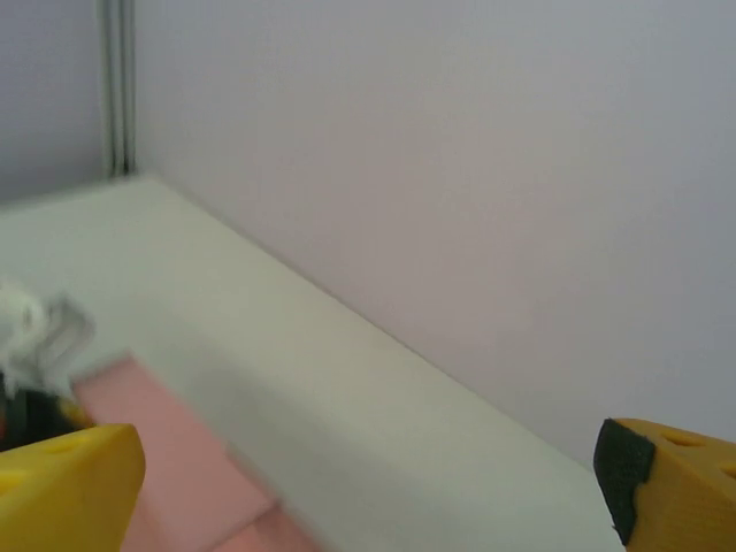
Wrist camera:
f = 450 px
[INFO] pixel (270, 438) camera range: 46.5 cm
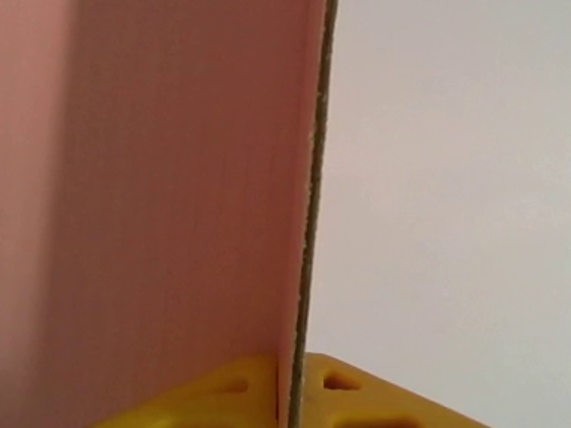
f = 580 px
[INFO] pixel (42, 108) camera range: 8.3 cm
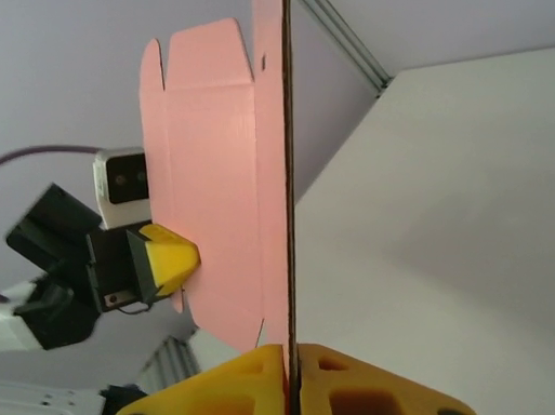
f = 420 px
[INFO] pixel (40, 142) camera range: 75.2 cm
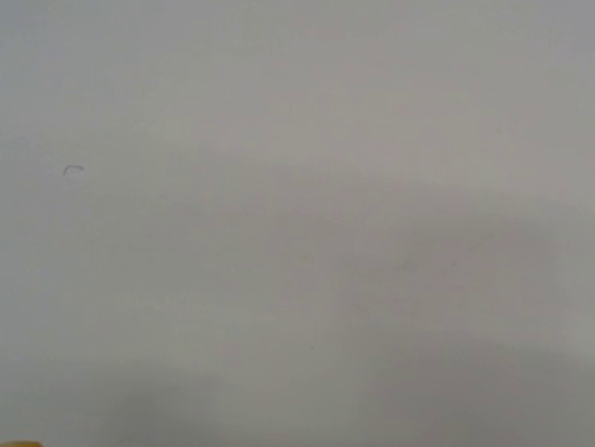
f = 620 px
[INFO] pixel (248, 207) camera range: 20.6 cm
